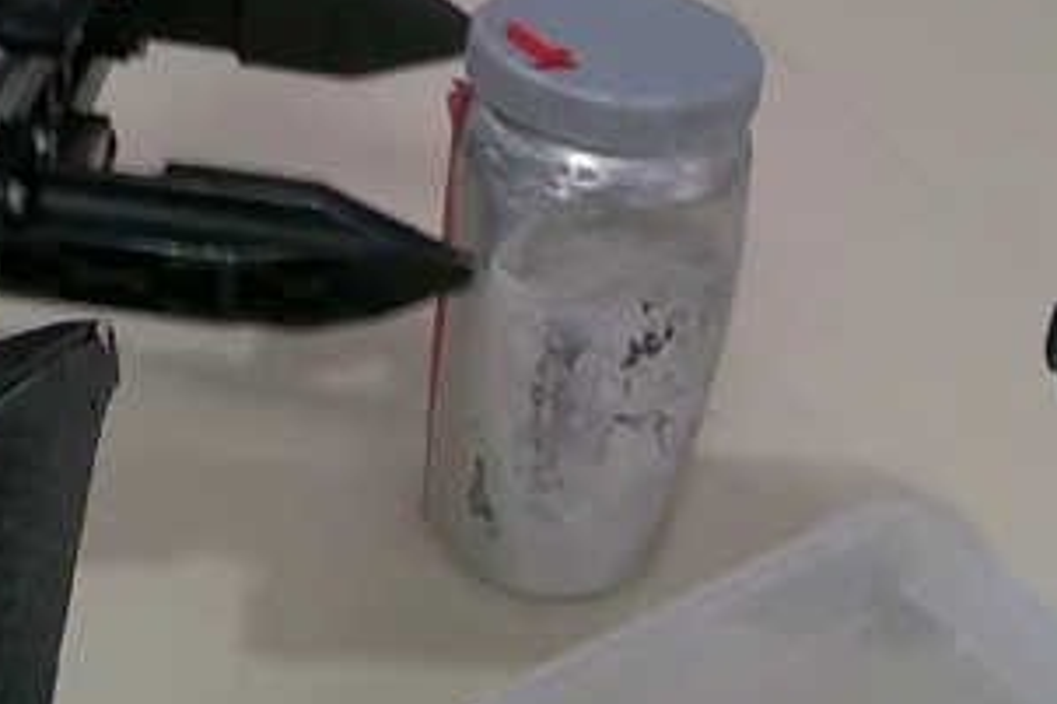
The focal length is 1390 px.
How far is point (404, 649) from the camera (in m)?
0.257
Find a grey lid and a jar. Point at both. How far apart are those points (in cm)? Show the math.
Grey lid: at (666, 75), depth: about 22.7 cm
Jar: at (596, 197), depth: about 22.6 cm
Difference across the image: about 2.3 cm
Depth difference = 22.7 - 22.6 = 0.1 cm
Straight-line distance = sqrt(difference across the image^2 + depth difference^2) = sqrt(2.3^2 + 0.1^2) = 2.3 cm
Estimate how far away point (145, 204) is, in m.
0.210
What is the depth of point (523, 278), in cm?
23.5
